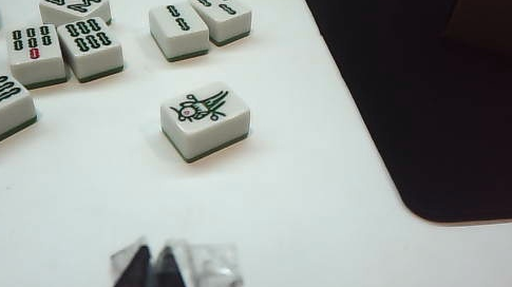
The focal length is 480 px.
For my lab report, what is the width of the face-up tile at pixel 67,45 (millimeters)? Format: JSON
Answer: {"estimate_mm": 35}
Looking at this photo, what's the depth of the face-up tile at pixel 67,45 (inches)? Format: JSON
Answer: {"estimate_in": 12.6}
